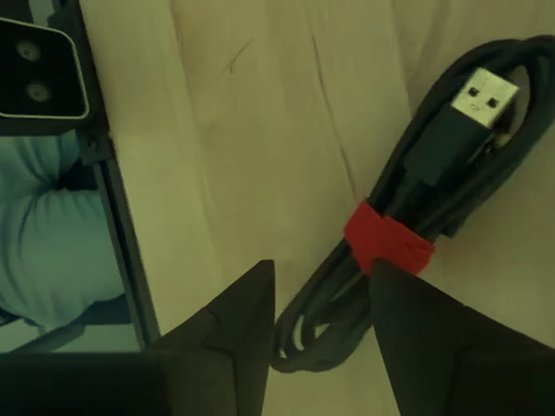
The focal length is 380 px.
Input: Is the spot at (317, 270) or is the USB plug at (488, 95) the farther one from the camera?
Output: That would be the spot at (317, 270).
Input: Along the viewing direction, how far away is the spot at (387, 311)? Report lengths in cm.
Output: Estimated at 9.0 cm.
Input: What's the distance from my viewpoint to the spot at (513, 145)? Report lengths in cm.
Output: Around 9.9 cm.
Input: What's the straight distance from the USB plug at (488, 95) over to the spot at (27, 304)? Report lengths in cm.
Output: ~69.8 cm
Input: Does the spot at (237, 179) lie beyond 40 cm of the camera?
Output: No.
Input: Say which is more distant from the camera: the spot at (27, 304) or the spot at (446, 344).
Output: The spot at (27, 304) lies farther out.
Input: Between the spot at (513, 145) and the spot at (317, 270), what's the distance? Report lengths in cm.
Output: Roughly 7.3 cm.
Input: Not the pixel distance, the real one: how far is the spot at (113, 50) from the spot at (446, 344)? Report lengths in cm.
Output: Around 19.4 cm.
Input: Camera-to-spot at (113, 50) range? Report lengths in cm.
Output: 18.7 cm, roughly.
